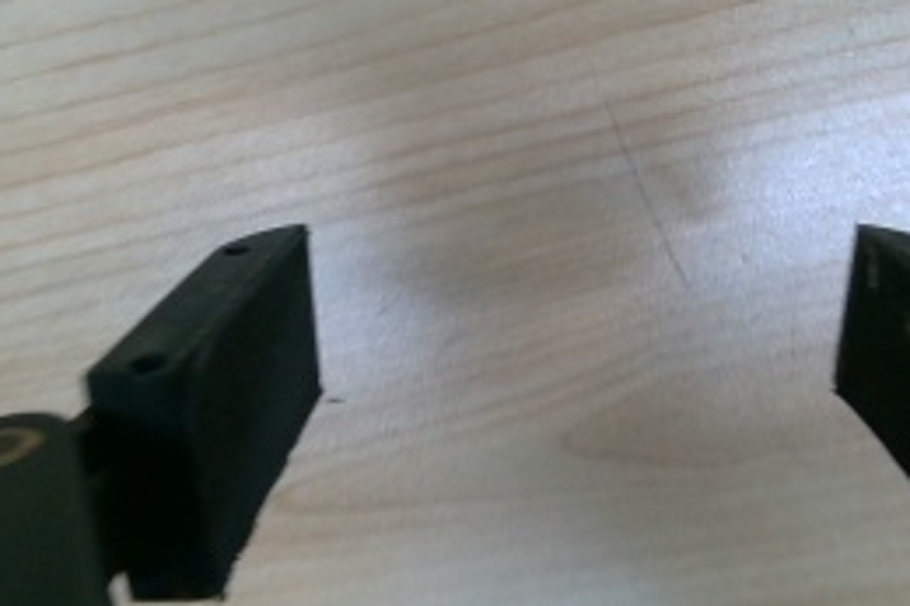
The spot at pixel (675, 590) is 0 millimetres above the table.
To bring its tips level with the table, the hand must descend 24 millimetres.
